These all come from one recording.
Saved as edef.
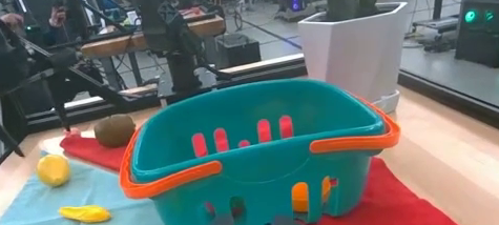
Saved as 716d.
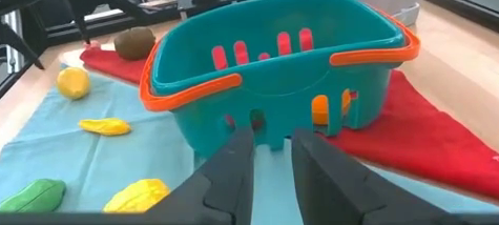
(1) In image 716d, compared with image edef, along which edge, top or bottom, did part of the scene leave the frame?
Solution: top
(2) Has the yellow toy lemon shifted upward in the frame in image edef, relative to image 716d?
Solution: no
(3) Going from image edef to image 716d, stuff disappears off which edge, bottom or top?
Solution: top
